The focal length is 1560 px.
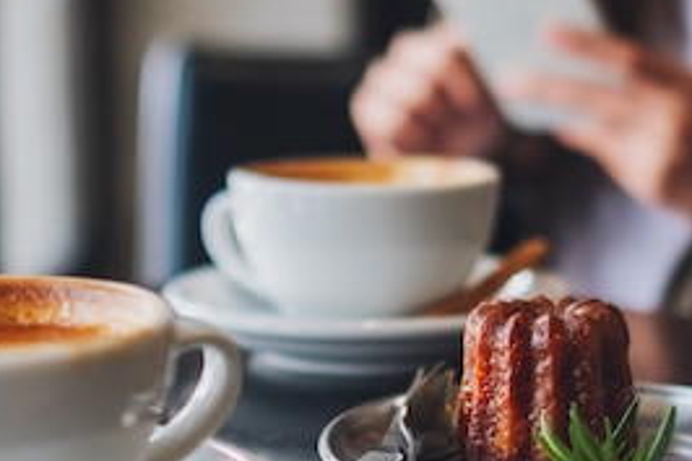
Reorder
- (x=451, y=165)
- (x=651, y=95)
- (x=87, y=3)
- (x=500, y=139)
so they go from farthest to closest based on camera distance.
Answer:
(x=87, y=3) → (x=500, y=139) → (x=651, y=95) → (x=451, y=165)

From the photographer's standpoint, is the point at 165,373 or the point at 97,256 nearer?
the point at 165,373

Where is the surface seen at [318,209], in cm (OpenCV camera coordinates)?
(-1, -1, 74)

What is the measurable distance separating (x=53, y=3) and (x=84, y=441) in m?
2.05

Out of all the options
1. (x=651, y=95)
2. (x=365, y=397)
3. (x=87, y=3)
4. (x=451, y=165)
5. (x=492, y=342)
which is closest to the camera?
(x=492, y=342)

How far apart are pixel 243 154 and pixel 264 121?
4 centimetres

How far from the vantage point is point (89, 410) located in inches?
16.3

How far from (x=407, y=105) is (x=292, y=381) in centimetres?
55

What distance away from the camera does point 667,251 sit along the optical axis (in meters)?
1.42

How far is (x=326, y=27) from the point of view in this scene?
249 cm

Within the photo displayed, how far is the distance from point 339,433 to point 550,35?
0.54 metres

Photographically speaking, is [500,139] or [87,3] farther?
[87,3]

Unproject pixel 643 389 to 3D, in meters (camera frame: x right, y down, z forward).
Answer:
(0.12, 0.07, 0.66)

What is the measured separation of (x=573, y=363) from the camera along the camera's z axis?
1.88 ft

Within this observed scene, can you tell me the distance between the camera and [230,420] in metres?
0.68

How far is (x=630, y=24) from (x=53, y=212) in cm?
119

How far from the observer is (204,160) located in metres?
1.38

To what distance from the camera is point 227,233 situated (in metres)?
0.82

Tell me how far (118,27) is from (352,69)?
3.80ft

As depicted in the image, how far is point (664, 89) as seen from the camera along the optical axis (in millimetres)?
1069

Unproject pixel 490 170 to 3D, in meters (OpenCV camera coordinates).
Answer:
(0.07, -0.03, 0.82)

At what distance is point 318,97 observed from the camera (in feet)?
4.59

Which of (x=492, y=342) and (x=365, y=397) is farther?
(x=365, y=397)
